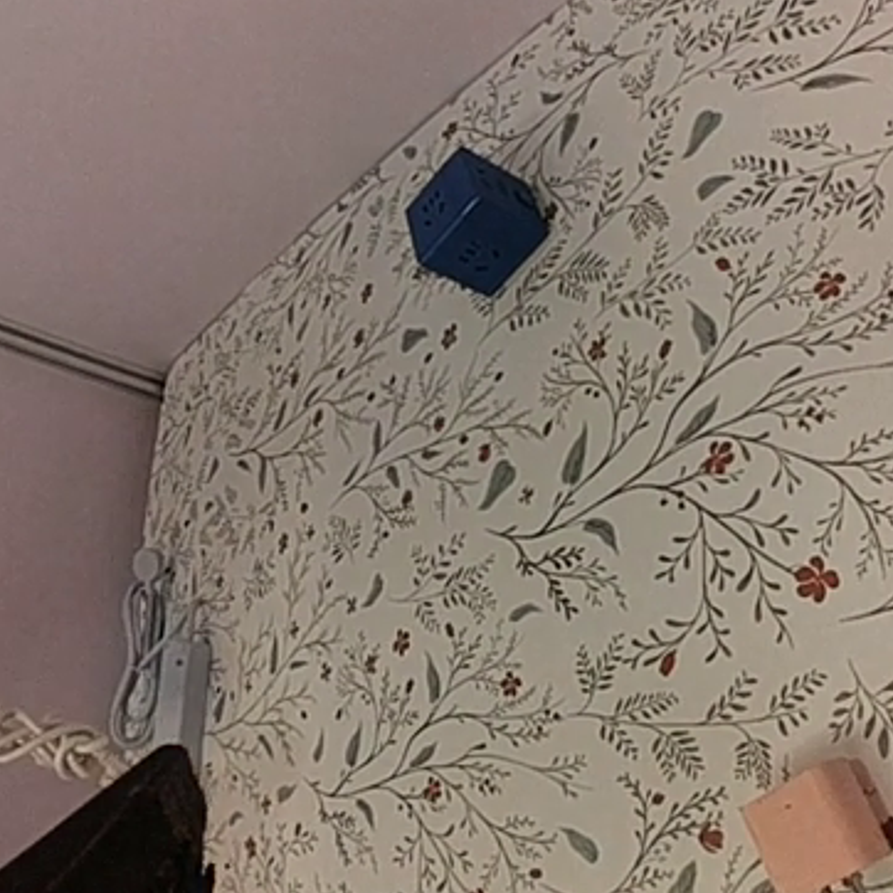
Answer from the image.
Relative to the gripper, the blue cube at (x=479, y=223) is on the left.
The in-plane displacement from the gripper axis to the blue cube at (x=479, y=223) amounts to 0.041 m to the left and 0.042 m down.
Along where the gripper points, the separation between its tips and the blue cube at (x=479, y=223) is 0.416 m.
